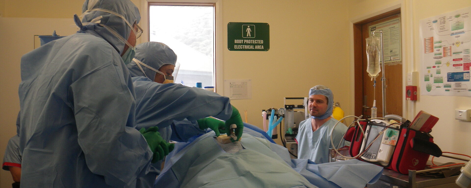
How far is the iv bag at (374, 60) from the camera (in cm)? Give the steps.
Edges: (373, 35), (374, 78)
True span ≈ 37.2 cm
Span in pixels = √((374 − 373)² + (78 − 35)²) = 43 px
Focal length ≈ 290 px
Distance = focal length × true span ÷ span in pixels = 290 × 37.2 ÷ 43 = 250.9 cm
